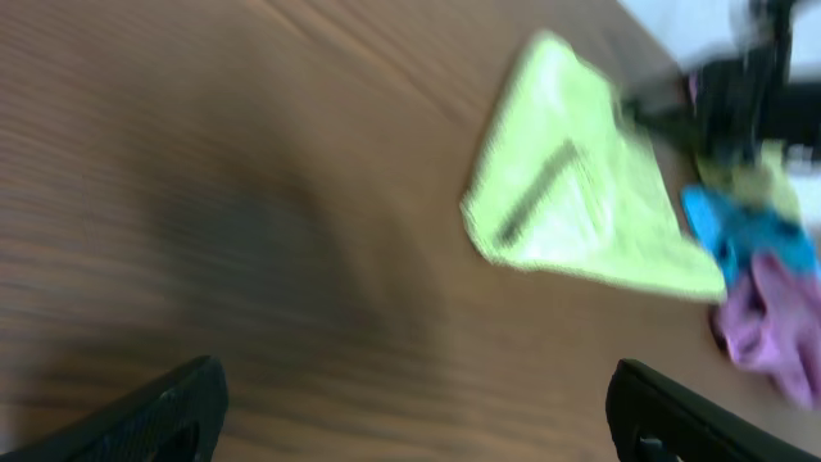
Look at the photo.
In this image, the depth of the purple cloth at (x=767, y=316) is roughly 39 centimetres.
In the left-right direction, the purple cloth is displaced from the claw by 33 centimetres to the right.
